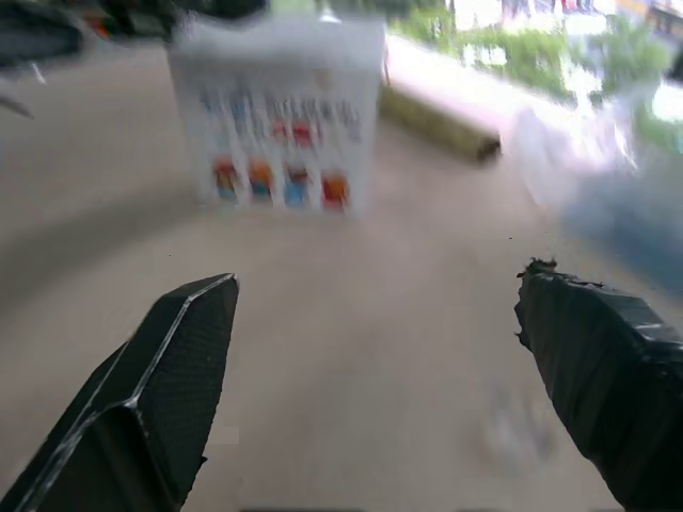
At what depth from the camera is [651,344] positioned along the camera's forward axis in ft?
0.21

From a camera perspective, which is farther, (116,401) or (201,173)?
(201,173)

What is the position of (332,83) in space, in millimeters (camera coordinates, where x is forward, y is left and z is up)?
(315, 1, 127)

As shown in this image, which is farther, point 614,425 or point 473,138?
point 473,138

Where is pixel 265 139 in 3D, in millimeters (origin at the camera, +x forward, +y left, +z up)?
(350, 57, 94)

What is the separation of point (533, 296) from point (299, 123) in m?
0.28

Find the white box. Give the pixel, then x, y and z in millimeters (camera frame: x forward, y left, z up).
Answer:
(283, 118), at (337, 41, 107)

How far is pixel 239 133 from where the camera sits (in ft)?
1.15

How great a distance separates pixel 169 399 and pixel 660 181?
0.39 m

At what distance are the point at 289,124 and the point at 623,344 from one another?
1.013ft

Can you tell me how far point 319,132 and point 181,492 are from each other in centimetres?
30.4

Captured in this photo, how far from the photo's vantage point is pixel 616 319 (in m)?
0.07

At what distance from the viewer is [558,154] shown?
380mm

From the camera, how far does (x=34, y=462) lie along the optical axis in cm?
5.3

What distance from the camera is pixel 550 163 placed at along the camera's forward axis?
0.38 meters

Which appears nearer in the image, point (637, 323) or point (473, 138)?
point (637, 323)

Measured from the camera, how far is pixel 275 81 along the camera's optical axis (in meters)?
0.32

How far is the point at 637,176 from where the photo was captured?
1.092 ft
